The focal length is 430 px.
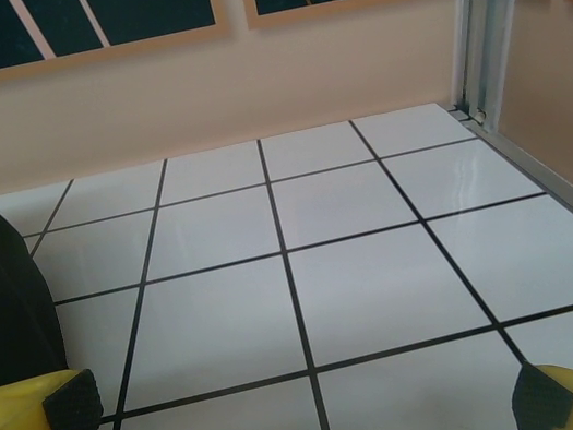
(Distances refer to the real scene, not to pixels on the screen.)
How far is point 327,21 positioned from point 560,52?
8.59 inches

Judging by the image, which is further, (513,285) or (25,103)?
(25,103)

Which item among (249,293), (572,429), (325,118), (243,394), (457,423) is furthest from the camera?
(325,118)

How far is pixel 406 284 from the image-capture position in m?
0.256

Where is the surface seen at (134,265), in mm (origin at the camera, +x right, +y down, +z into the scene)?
(-111, 37, 316)

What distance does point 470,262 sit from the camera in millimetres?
262

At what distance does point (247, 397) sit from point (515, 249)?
0.185 meters

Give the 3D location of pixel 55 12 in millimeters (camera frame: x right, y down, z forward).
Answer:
(-215, -188, 409)

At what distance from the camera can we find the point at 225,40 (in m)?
0.445

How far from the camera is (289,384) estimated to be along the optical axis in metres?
0.213

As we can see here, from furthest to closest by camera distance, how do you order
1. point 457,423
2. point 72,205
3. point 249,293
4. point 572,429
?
1. point 72,205
2. point 249,293
3. point 457,423
4. point 572,429

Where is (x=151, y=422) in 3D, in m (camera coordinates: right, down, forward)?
(-0.066, 0.102, 0.208)

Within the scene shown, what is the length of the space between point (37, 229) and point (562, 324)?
0.403m

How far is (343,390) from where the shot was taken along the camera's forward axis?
0.205 metres

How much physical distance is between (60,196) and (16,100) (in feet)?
0.363

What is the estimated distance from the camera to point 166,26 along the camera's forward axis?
43.0 cm

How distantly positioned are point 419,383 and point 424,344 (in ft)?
0.079

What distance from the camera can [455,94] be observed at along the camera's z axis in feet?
1.659

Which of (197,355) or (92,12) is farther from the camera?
(92,12)

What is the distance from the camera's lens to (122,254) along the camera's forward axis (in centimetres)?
33.1

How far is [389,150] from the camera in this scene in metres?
0.398

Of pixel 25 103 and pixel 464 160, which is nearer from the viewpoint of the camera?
pixel 464 160

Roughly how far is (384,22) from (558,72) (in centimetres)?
17.6
